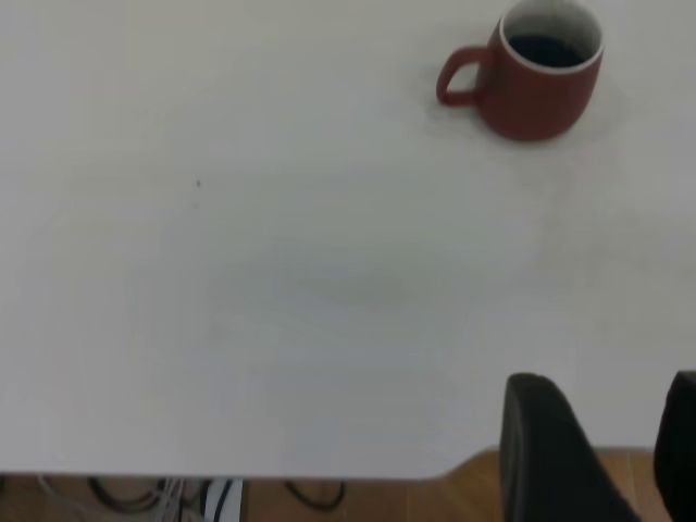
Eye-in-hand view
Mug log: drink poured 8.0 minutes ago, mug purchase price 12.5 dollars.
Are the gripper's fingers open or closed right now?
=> They are open.
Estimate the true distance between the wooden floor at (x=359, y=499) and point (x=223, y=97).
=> 84.8 centimetres
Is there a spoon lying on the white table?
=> No, there isn't.
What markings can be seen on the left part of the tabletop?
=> There are a couple of tiny dark specks on the otherwise plain white surface.
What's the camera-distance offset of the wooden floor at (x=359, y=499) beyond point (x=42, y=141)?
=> 63.7 centimetres
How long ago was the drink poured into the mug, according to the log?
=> The drink was poured 8.0 minutes ago.
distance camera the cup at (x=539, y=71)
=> 49.7 centimetres
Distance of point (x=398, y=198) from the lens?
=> 54.5 centimetres
